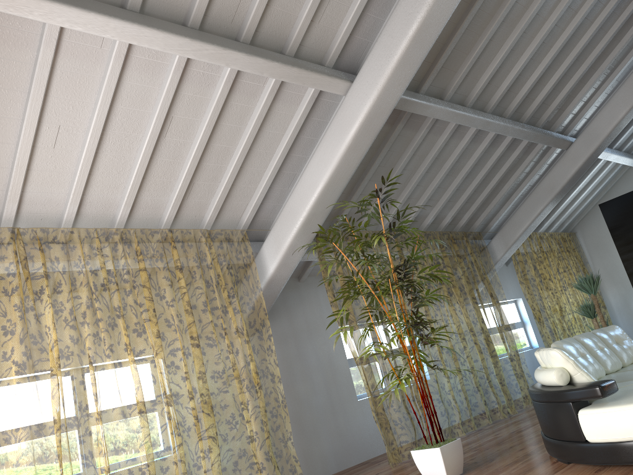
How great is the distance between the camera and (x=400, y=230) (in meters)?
4.76

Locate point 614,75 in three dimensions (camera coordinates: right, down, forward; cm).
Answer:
(397, -215, 730)

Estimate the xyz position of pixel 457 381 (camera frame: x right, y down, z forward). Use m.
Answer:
(2.58, 2.62, 10.01)

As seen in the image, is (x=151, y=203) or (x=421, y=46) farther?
(x=151, y=203)

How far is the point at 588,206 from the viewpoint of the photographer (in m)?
10.4

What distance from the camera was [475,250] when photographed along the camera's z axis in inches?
483

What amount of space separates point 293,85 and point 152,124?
4.06 ft

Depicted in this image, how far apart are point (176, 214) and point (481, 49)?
3397mm

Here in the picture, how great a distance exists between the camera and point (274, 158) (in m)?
5.10

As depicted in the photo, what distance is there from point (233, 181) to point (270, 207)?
649 mm

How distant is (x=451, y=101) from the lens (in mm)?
5925

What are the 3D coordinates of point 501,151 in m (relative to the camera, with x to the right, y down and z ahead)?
(2.40, -1.11, 7.13)

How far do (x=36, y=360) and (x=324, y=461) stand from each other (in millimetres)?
6924

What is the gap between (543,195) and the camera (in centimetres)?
783

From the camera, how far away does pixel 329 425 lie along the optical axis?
6.32 meters

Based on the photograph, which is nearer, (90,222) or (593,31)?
(90,222)

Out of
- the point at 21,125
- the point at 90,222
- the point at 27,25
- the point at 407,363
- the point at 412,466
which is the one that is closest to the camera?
the point at 27,25

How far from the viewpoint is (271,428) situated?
8.97 meters

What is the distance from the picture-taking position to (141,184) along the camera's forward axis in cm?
455

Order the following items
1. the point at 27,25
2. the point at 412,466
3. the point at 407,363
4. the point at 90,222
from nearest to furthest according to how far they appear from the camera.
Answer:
1. the point at 27,25
2. the point at 90,222
3. the point at 407,363
4. the point at 412,466

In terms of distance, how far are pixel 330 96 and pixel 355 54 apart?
0.43m

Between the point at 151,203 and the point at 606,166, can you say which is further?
the point at 606,166

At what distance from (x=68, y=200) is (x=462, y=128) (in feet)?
14.2
